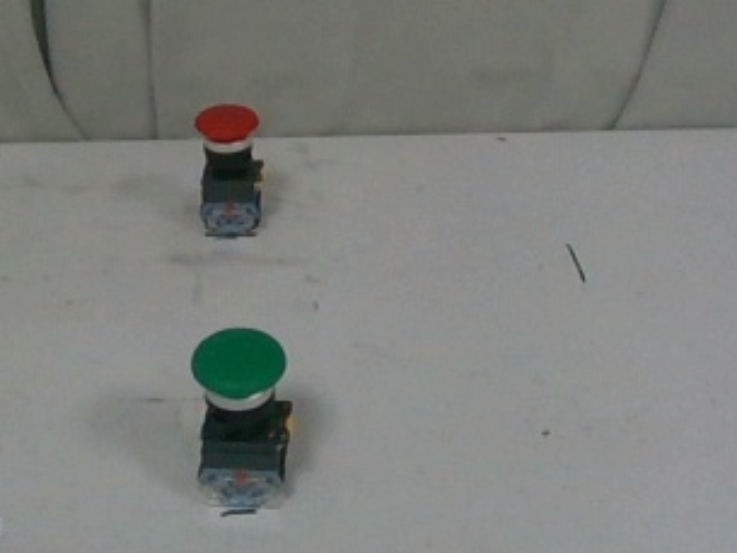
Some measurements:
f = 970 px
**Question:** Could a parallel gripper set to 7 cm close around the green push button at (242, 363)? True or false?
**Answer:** True

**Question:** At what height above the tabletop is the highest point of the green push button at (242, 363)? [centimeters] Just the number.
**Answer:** 7.9

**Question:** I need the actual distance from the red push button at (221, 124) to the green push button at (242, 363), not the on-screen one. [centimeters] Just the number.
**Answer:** 21.2

